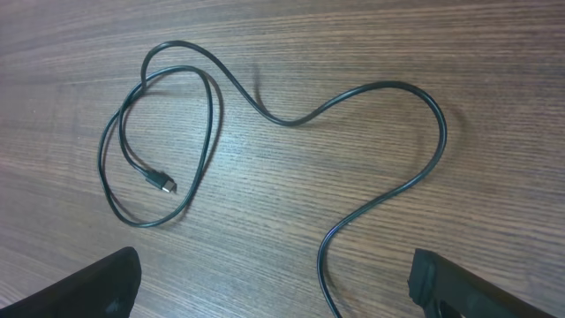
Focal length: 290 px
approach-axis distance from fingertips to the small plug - 0.129m
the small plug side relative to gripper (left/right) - left
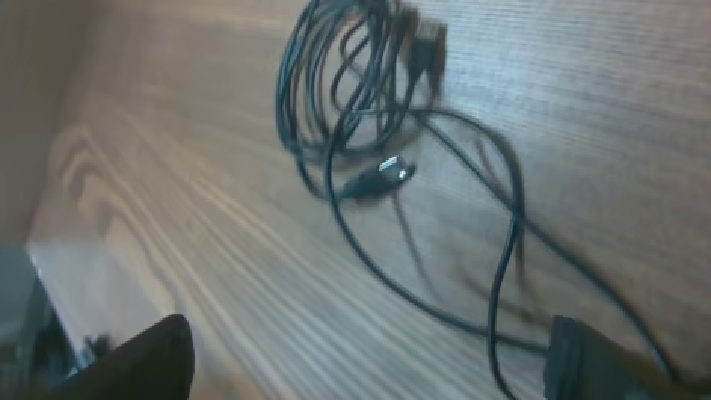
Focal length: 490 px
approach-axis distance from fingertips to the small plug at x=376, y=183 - 0.183m
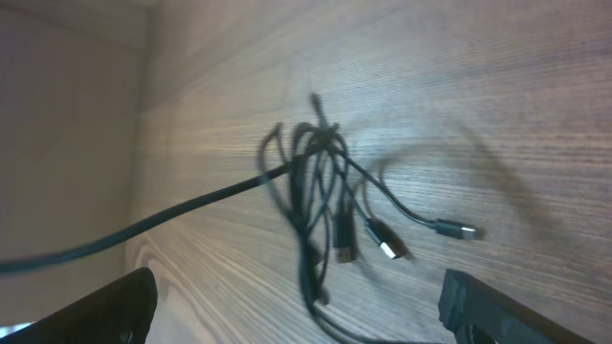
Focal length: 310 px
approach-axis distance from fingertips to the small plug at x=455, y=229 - 0.085m
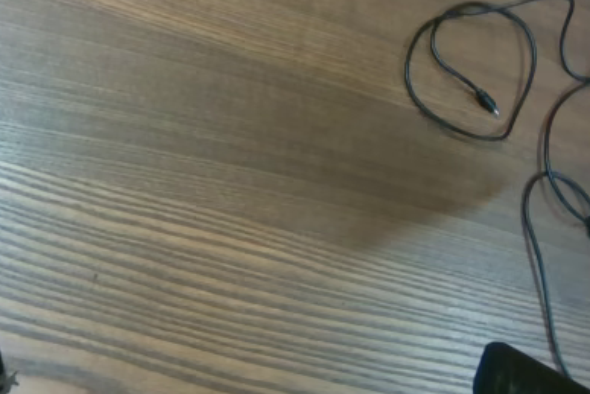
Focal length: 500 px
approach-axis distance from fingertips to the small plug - 0.334m
